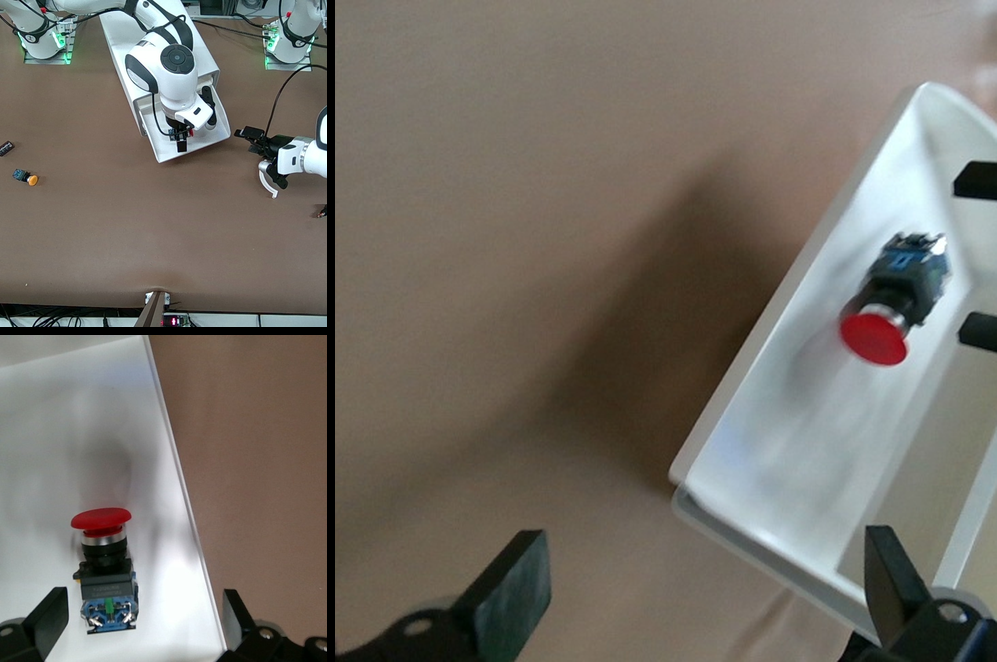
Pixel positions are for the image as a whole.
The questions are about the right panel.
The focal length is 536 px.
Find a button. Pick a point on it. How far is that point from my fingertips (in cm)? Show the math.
Where the fingertips would meet: pixel (709, 538), depth ≈ 16.4 cm
Button: pixel (894, 295), depth ≈ 28.8 cm
Ahead = object depth - fingertip depth = 28.8 - 16.4 = 12.4 cm
Right of the fingertips ≈ 9.2 cm
Down from the fingertips ≈ -8.4 cm
Distance = √(ahead² + right² + down²) = √(12.4² + 9.2² + (-8.4)²) = 17.6 cm
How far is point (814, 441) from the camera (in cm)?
31.0
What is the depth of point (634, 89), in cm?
33.3
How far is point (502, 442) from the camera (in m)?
0.33
